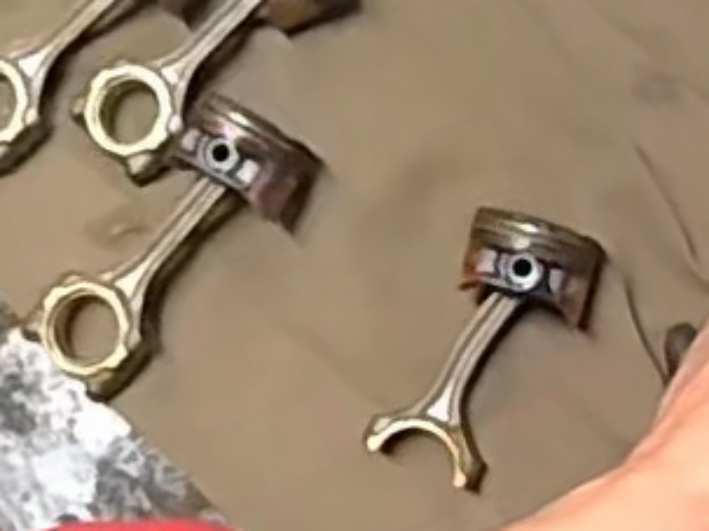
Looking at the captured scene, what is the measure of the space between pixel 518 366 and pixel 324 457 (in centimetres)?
11.3

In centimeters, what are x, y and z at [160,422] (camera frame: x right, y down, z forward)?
(-10.3, 8.4, 76.6)

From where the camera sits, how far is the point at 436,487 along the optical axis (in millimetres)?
734

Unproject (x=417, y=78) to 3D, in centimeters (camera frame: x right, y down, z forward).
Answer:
(3.6, -10.6, 78.3)

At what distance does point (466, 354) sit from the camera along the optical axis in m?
0.739

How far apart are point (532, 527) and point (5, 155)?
0.502m

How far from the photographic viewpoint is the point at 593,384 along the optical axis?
2.412 ft

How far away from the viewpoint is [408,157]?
776mm

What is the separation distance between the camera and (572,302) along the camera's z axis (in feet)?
2.315

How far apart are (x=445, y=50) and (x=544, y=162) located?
86mm

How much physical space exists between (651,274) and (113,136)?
312 millimetres

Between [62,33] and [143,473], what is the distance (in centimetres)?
24.7

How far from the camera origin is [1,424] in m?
0.780

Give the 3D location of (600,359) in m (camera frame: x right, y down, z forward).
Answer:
(0.131, 0.050, 0.736)

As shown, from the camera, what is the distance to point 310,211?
77.4 cm

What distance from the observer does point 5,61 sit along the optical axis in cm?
79.8

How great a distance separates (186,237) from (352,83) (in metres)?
0.126

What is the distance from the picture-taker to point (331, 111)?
784mm
